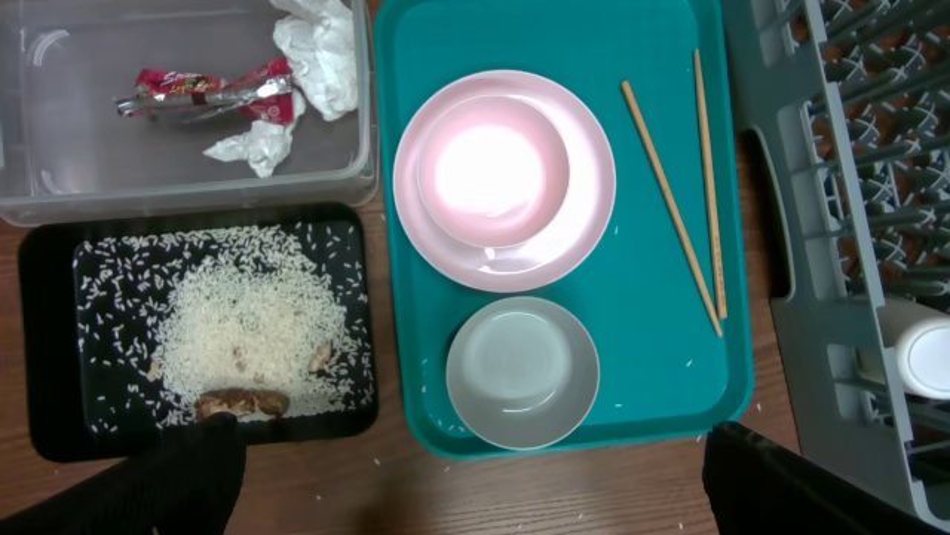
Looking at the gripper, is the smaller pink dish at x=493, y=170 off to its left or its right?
The smaller pink dish at x=493, y=170 lies to the gripper's right.

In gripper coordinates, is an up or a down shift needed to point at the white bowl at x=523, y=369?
For pointing at the white bowl at x=523, y=369, the required vertical shift in the end effector's frame is down.

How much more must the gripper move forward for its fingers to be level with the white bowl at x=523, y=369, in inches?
Along where the gripper points, the separation between its tips and the white bowl at x=523, y=369 is 10.6in.

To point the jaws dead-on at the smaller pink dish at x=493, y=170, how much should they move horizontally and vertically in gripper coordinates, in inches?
In gripper coordinates, pointing the fingers straight at the smaller pink dish at x=493, y=170 calls for a shift of 0.5in to the right and 1.1in down.

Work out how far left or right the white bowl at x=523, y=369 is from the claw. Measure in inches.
Measured left/right from the fingertips, the white bowl at x=523, y=369 sits 1.6in to the right.

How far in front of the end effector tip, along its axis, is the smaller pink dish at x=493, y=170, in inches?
Along where the gripper points, the separation between its tips and the smaller pink dish at x=493, y=170 is 12.4in.

